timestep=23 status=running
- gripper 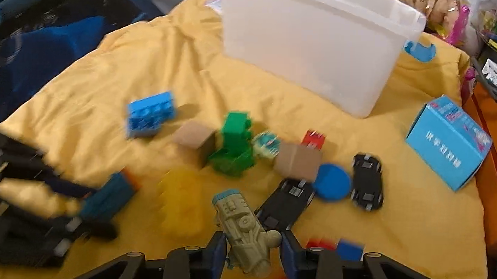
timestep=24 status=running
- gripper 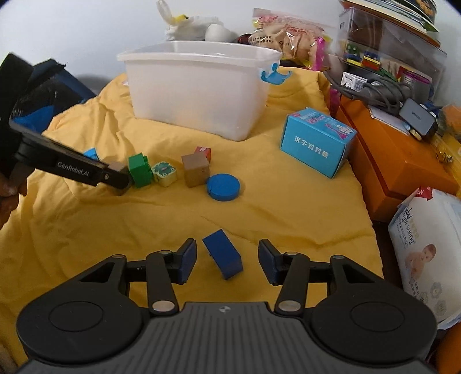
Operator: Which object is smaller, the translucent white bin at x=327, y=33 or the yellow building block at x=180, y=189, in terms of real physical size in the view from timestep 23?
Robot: yellow building block
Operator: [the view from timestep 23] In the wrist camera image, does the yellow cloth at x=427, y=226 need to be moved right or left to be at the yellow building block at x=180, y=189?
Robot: left
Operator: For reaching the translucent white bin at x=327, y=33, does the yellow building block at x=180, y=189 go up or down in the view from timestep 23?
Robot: up
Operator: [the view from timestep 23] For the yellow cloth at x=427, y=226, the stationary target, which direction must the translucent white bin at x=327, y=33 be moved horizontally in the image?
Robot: right
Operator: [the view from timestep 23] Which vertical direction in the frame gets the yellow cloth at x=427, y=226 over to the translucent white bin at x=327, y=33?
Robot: up
